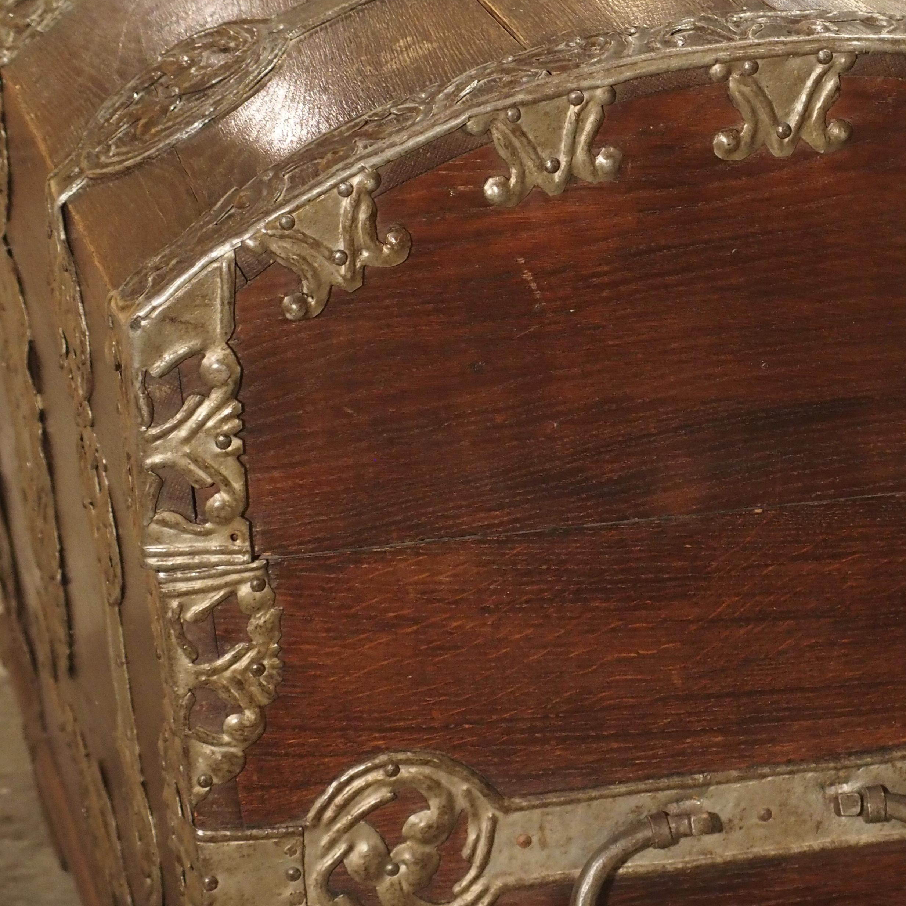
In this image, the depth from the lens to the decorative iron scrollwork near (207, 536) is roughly 1.46 m.
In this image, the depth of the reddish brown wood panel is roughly 1.52 m.
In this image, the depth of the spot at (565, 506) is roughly 1.52 m.
